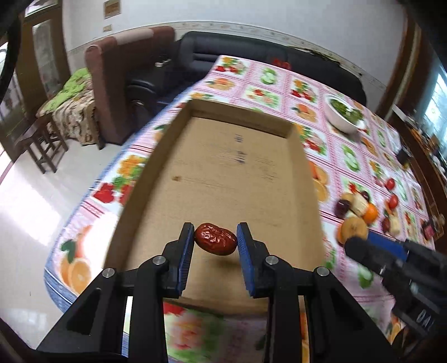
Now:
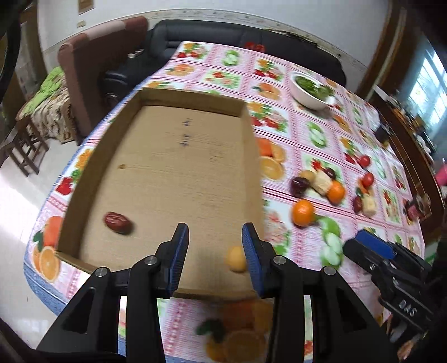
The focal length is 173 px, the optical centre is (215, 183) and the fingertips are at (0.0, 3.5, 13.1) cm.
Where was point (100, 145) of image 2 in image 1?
[154, 153]
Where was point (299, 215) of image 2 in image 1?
[345, 235]
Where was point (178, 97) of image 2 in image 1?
[225, 112]
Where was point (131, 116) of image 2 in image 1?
[181, 126]
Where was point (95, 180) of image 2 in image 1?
[147, 190]
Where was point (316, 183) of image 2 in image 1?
[355, 205]
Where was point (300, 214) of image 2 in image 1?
[346, 233]
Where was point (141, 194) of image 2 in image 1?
[197, 208]
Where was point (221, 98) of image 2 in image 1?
[269, 118]
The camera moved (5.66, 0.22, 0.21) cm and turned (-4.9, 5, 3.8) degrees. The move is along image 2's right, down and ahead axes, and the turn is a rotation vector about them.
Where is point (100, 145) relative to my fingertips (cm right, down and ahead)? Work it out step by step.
In image 1: (154, 153)
Lens distortion: too large to triangulate
Estimated depth ≈ 19.0 cm
Right of the camera ≈ -15.4 cm
Down from the camera ≈ -5.1 cm
Offset = (right, down, depth) − fingertips = (-15.4, -5.1, 19.0) − (0.0, 3.5, 13.1) = (-15.4, -8.6, 5.9) cm
If I closed now, would that point be between the fingertips? no
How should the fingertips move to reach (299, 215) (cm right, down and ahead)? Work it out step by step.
In image 1: (345, 235)
Lens distortion: too large to triangulate
Estimated depth ≈ 19.0 cm
Right of the camera ≈ 10.4 cm
Down from the camera ≈ 4.0 cm
Offset = (right, down, depth) − fingertips = (10.4, 4.0, 19.0) − (0.0, 3.5, 13.1) = (10.4, 0.5, 5.9) cm
If I closed now, would that point be between the fingertips? no
